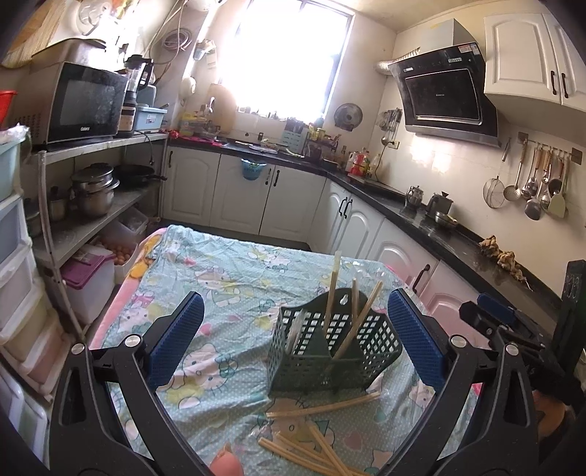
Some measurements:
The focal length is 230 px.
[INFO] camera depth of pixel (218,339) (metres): 0.335
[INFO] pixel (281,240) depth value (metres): 1.891
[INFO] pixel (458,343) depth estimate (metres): 0.060
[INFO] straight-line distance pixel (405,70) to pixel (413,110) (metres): 0.336
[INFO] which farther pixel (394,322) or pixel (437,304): pixel (437,304)
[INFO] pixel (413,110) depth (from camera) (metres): 1.366
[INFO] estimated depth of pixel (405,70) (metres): 1.145
